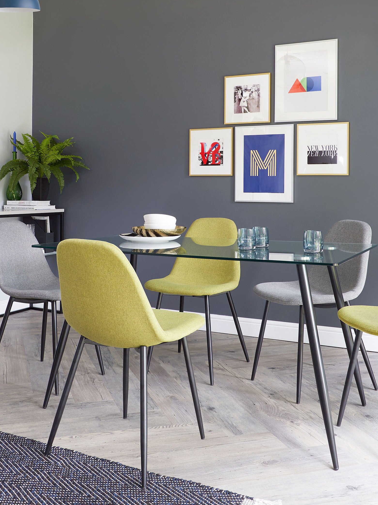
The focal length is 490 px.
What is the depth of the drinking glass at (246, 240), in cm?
231.2
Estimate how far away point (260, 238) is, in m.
2.387
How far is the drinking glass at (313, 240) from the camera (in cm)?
221.5
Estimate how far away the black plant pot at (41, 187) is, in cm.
414.5
